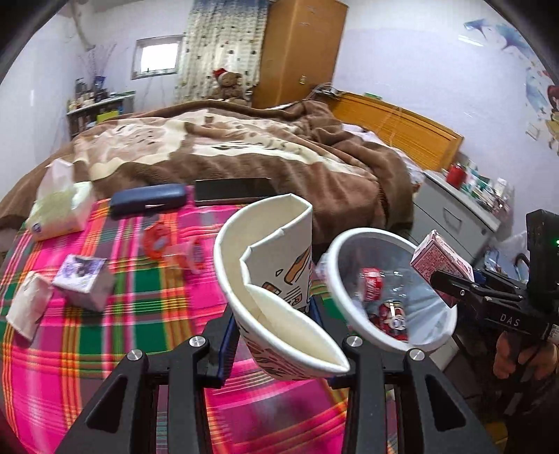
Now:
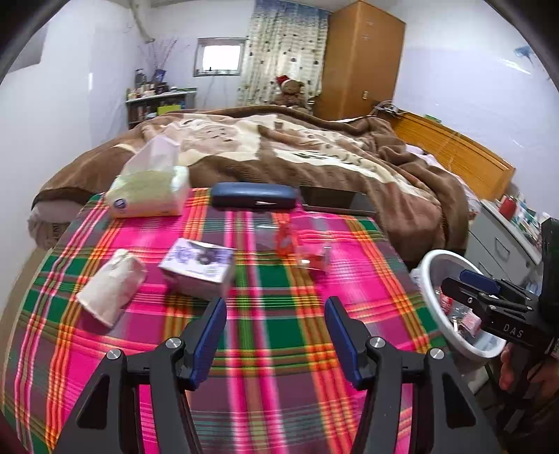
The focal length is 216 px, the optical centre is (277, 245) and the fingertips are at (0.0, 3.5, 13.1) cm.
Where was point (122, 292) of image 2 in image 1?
[33, 309]
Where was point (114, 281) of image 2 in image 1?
[26, 300]
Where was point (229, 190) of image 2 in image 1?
[125, 198]
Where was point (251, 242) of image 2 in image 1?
[135, 248]
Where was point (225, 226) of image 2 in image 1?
[117, 235]
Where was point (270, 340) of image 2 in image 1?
[136, 345]
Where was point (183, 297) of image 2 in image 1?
[76, 308]
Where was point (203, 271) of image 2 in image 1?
[79, 283]
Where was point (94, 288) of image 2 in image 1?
[15, 309]
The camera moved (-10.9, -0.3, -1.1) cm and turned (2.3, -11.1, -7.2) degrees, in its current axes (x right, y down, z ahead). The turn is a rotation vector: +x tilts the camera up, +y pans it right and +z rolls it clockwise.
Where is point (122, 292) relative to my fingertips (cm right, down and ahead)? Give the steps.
Match in image 1: (33, 309)
Lens distortion: too large to triangulate
Depth ~ 18.1 cm
Right of the camera ~ -16.4 cm
Down from the camera ~ 5.0 cm
From the fingertips = (right, down, depth) - fingertips = (-16.4, 5.0, 18.1) - (0.0, 3.5, 13.1) = (-16.4, 1.5, 5.0) cm
Would closing now pinch that exact spot? no
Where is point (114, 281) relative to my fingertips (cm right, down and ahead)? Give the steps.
Match in image 1: (26, 300)
Lens distortion: too large to triangulate
Depth ~ 17.4 cm
Right of the camera ~ -16.9 cm
Down from the camera ~ 3.8 cm
From the fingertips = (right, down, depth) - fingertips = (-16.9, 3.8, 17.4) - (0.0, 3.5, 13.1) = (-16.9, 0.3, 4.3) cm
Would closing now pinch that exact spot? no
